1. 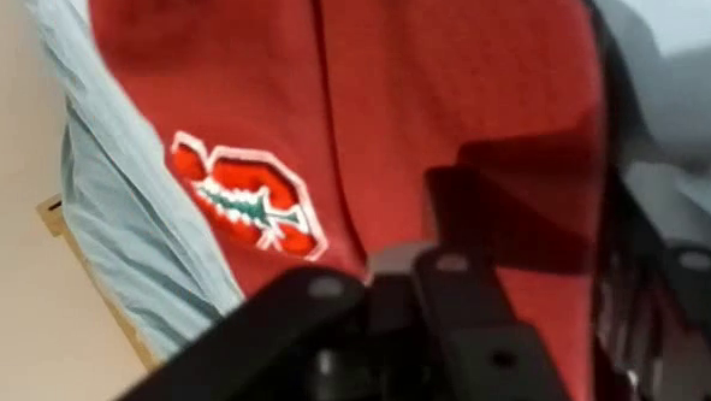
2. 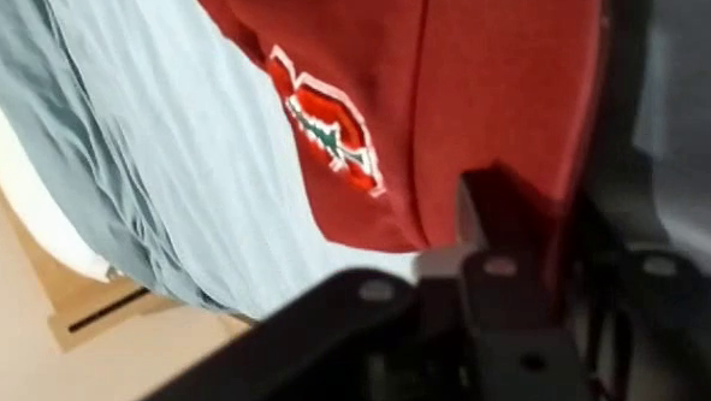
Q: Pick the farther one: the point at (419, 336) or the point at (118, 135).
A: the point at (118, 135)
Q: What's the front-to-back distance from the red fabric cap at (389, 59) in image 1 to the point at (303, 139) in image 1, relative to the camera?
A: ~2.9 cm
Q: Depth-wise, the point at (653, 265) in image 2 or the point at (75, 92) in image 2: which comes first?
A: the point at (653, 265) in image 2
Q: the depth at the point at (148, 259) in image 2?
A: ~118.4 cm
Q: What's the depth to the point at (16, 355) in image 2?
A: ~149.7 cm
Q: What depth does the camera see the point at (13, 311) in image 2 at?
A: ~149.3 cm
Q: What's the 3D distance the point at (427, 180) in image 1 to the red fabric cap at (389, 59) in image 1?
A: ~2.9 cm
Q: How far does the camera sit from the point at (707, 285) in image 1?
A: ~12.5 cm
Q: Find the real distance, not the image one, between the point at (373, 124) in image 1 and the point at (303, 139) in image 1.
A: ~2.5 cm
